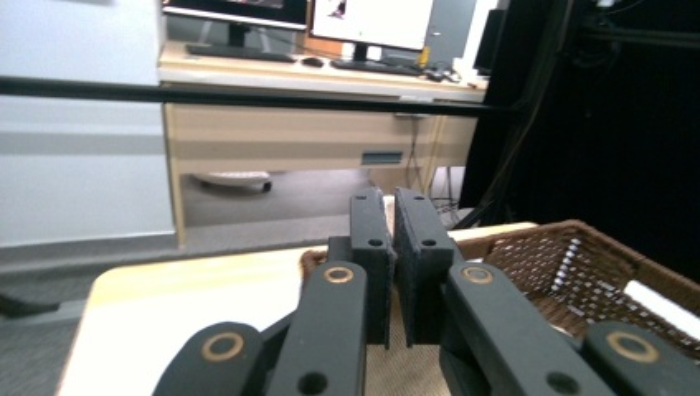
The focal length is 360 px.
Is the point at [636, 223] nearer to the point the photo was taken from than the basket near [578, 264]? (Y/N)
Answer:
N
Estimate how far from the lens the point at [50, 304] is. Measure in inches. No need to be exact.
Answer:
I'd say 45 in.
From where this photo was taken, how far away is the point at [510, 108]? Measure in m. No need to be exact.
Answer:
Maybe 1.51 m.
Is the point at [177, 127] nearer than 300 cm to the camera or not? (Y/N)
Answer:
Y
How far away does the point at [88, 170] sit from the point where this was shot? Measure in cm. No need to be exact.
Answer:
The point at [88, 170] sits about 126 cm away.
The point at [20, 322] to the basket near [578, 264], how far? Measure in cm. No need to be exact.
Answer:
Estimated: 149 cm.
